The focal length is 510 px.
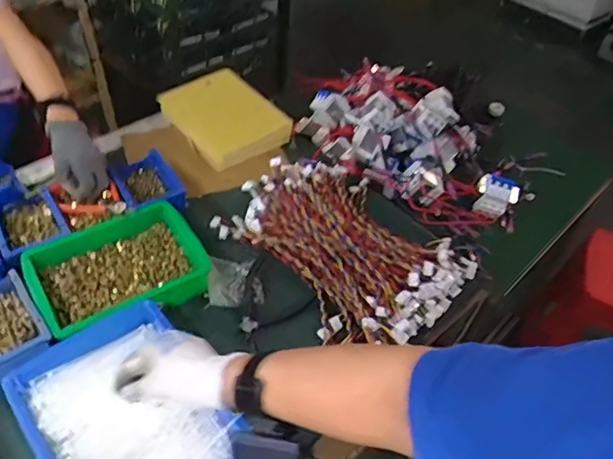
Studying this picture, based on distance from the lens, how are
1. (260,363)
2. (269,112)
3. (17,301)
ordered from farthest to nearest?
(269,112), (17,301), (260,363)

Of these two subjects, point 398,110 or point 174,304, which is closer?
point 174,304

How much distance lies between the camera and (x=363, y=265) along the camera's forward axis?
2.789 ft

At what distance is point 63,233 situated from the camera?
85.6 cm

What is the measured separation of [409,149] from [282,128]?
286mm

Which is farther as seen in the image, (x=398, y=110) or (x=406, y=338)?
(x=398, y=110)

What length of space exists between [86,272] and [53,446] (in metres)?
0.303

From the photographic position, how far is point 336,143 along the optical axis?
1187mm

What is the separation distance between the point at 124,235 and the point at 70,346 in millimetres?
222

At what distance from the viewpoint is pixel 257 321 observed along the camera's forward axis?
2.669 feet

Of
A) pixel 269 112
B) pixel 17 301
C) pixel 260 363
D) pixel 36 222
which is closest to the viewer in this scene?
pixel 260 363

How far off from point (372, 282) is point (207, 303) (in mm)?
266

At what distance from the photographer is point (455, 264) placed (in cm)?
88.0

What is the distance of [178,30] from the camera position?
2095 mm

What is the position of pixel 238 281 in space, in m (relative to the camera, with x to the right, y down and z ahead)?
(-0.112, 0.086, 0.853)

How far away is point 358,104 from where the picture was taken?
4.077ft

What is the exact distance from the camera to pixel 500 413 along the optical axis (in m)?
0.264

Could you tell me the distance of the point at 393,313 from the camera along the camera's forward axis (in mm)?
794

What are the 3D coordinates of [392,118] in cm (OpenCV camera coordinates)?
(19.0, -24.6, 114.1)

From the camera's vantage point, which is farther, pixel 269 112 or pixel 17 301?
pixel 269 112

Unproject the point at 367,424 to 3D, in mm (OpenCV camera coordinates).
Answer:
(46, 145, 383)

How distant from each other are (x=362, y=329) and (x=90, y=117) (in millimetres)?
1664

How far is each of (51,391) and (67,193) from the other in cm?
40.5
